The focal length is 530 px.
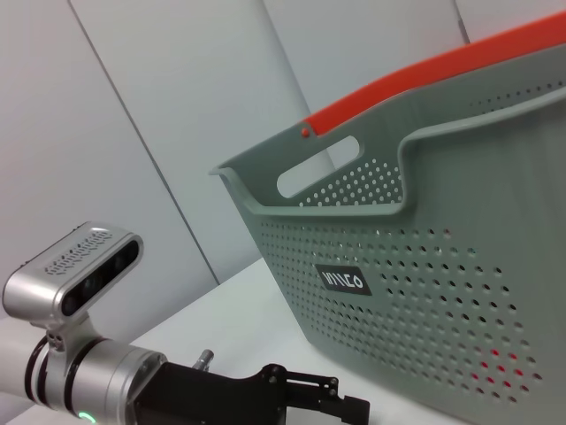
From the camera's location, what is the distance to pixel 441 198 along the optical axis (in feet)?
0.839

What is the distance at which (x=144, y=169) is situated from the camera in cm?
81.1

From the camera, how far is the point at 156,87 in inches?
31.88

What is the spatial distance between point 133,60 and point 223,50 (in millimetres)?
142

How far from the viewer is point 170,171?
0.830 metres

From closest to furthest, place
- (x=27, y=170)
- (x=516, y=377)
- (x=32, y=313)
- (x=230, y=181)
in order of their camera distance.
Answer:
(x=516, y=377) → (x=32, y=313) → (x=230, y=181) → (x=27, y=170)

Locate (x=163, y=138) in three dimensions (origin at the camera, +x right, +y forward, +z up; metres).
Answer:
(-0.192, 0.821, 0.115)

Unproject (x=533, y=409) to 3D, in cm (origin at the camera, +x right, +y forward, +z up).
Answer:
(13.1, 28.8, -10.4)

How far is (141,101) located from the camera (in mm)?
803

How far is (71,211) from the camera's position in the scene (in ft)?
2.514

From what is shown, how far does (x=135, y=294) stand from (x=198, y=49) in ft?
1.274

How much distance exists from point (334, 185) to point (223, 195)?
335 millimetres

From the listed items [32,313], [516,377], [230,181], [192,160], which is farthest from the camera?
[192,160]

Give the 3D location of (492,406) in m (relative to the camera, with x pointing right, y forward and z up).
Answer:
(0.118, 0.314, -0.112)

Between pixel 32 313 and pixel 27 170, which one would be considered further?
pixel 27 170

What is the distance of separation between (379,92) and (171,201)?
1.287ft

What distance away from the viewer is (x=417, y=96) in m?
0.568

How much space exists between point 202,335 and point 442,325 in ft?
1.410

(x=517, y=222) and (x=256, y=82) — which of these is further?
(x=256, y=82)

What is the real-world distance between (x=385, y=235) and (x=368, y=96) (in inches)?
12.40

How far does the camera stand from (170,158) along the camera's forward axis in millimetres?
828

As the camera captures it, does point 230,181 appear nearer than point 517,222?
No

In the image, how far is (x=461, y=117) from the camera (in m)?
0.543
